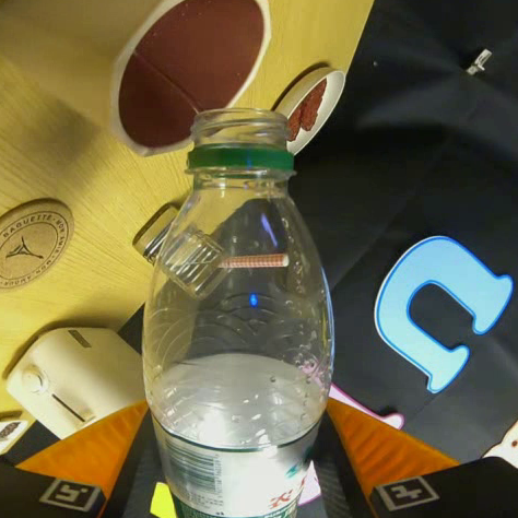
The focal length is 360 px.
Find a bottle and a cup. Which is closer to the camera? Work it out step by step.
Bottle: at (238, 314), depth ≈ 9.2 cm
Cup: at (137, 38), depth ≈ 6.5 cm
Depths: 6.5 < 9.2
Closer: cup
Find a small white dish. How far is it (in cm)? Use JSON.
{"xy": [321, 73], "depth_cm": 47.6}
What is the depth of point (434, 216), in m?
0.690
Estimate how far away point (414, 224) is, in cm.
68.6
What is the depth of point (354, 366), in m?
0.631
